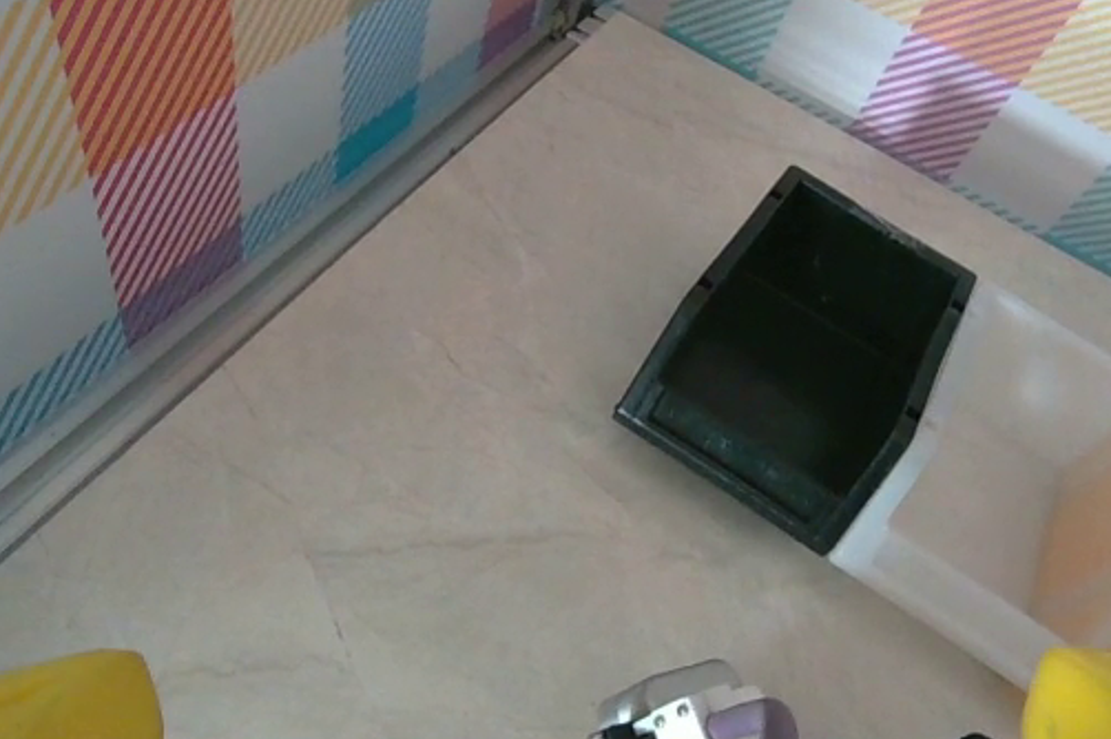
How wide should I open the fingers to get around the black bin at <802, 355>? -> 11.8 cm
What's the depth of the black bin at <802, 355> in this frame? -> 51.1 cm
